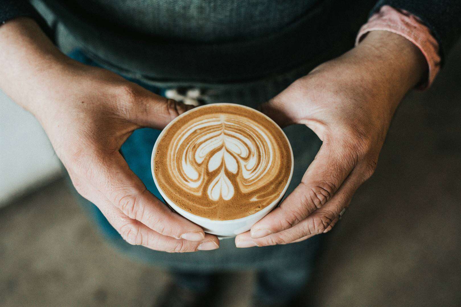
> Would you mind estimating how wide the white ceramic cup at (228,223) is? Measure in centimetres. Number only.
8.7
